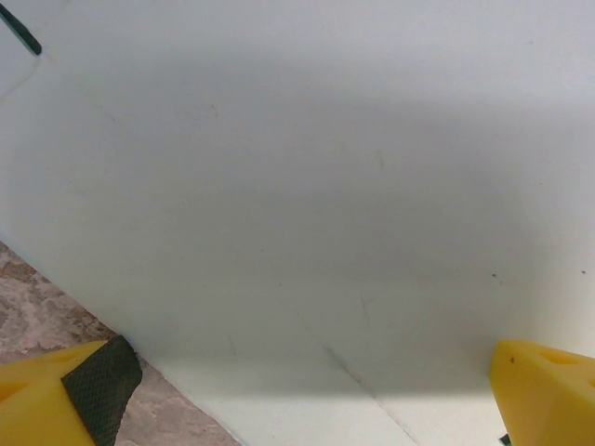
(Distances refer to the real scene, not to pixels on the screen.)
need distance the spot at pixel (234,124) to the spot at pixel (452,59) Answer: 5.1 cm
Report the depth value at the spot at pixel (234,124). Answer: 8.1 cm
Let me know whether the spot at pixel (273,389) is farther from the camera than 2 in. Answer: Yes
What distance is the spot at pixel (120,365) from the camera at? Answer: 8.9 cm
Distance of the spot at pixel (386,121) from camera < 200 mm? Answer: Yes
